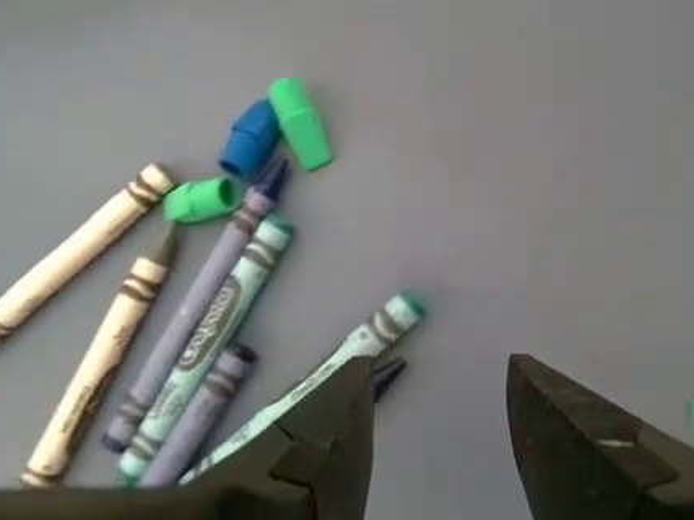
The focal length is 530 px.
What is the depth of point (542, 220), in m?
0.137
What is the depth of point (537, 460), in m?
0.090
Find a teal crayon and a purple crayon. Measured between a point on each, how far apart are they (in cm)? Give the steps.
Teal crayon: at (251, 273), depth ≈ 14.1 cm
Purple crayon: at (264, 192), depth ≈ 14.3 cm
Offset in the image plane ≈ 2.2 cm
Depth offset = 14.3 - 14.1 = 0.2 cm
Total distance = sqrt(offset in the image plane^2 + depth offset^2) = sqrt(2.2^2 + 0.2^2) = 2.2 cm
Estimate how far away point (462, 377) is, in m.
0.136
